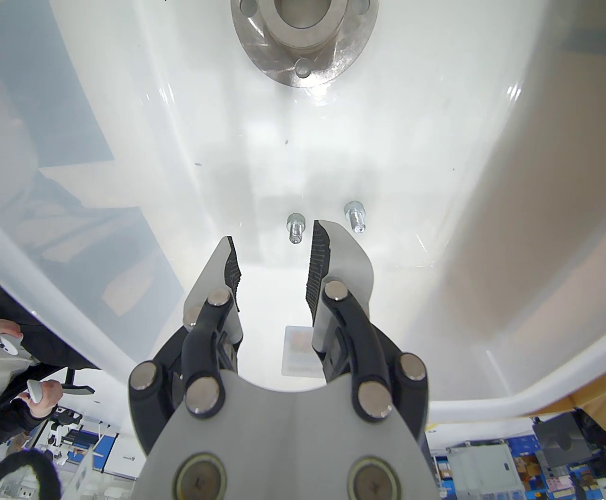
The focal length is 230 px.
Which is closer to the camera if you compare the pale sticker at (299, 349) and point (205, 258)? the pale sticker at (299, 349)
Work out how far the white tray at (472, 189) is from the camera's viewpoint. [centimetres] roughly 13 cm
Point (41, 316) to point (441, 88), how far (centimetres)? roughly 18 cm
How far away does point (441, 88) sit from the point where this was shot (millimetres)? roughly 99 mm
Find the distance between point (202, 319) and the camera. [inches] roughly 3 in
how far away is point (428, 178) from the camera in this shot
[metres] roughly 0.13 m
